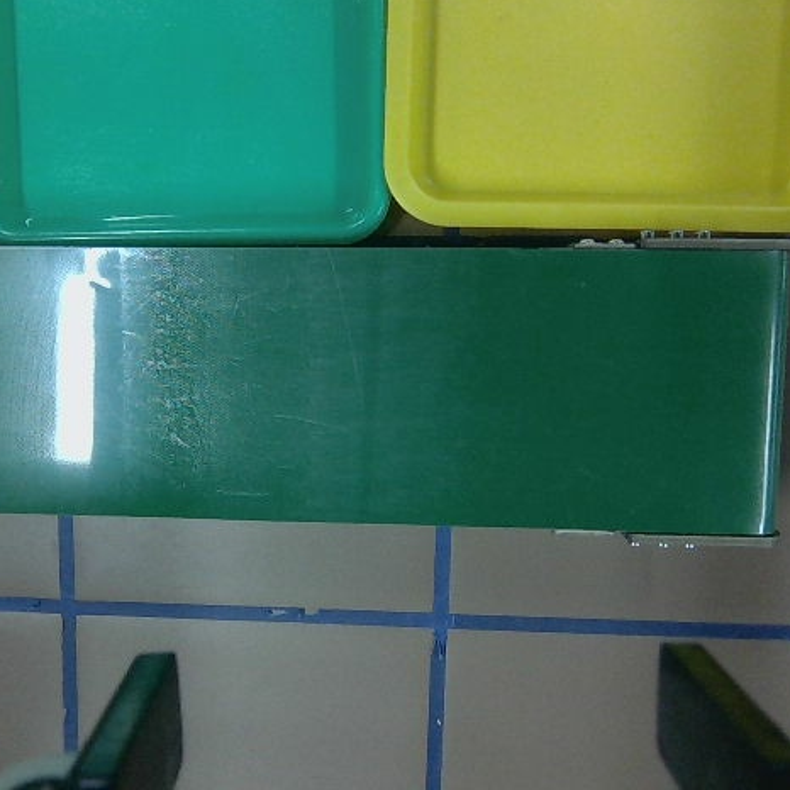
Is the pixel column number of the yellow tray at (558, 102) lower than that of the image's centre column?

No.

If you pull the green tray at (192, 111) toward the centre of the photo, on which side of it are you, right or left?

Right.

